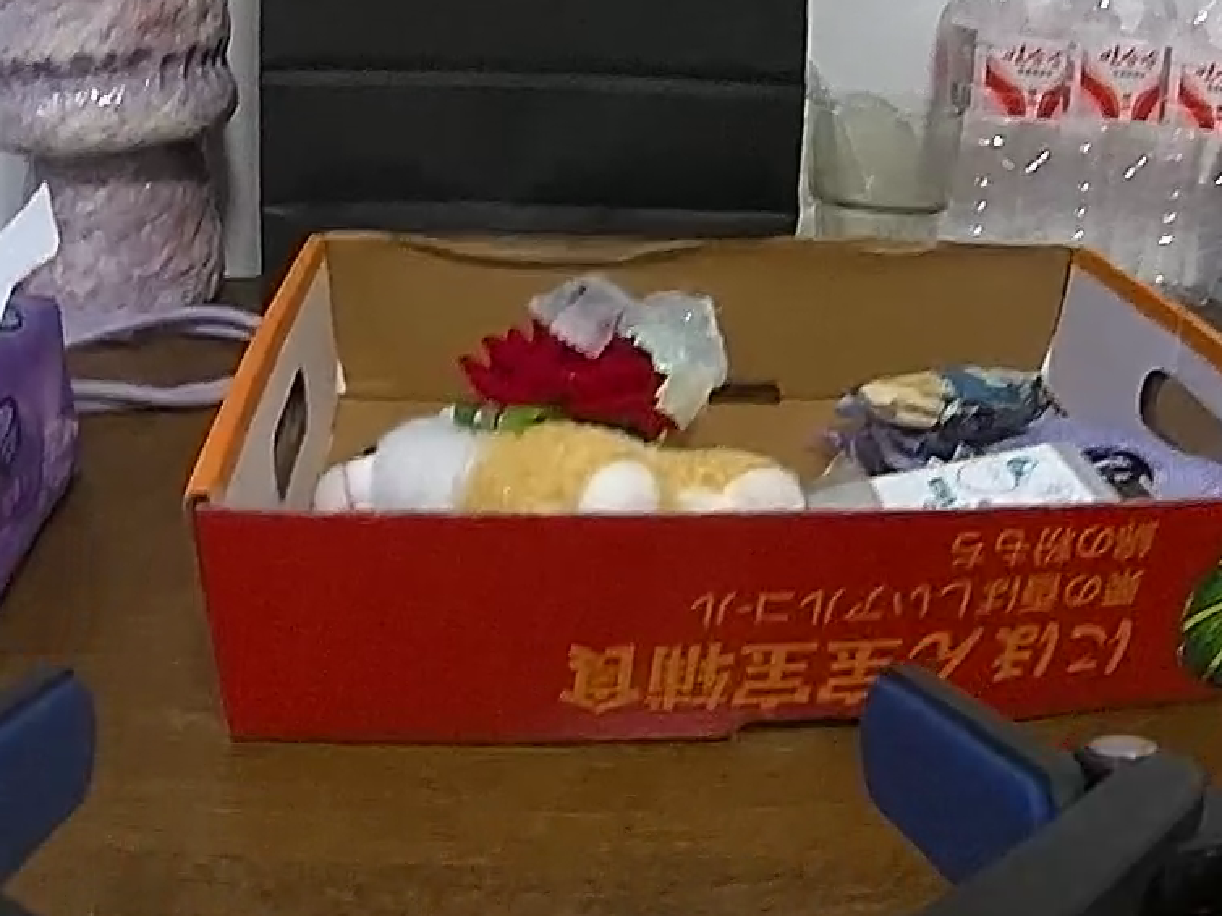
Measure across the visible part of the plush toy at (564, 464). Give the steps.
True span: about 12.5 cm
Edges: (345, 462), (782, 466)
Apparent span = sqrt((782 - 345)^2 + (466 - 462)^2) = 437 px
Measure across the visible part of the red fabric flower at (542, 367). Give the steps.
True span: about 5.0 cm
Edges: (478, 354), (657, 392)
Apparent span = sqrt((657 - 478)^2 + (392 - 354)^2) = 183 px
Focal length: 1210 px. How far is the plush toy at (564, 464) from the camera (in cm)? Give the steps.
Distance from the camera = focal length * true span / apparent span = 1210 * 12.5 / 437 = 34.6 cm
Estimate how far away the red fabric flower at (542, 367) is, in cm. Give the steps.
Distance from the camera = focal length * true span / apparent span = 1210 * 5.0 / 183 = 33.1 cm
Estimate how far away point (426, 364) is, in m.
0.50
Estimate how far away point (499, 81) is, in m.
0.55
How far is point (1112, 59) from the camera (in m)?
0.59
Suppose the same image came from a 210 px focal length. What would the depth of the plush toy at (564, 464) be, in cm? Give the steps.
Distance from the camera = focal length * true span / apparent span = 210 * 12.5 / 437 = 6.0 cm
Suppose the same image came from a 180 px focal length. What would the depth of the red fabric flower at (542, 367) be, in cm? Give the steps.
Distance from the camera = focal length * true span / apparent span = 180 * 5.0 / 183 = 4.9 cm
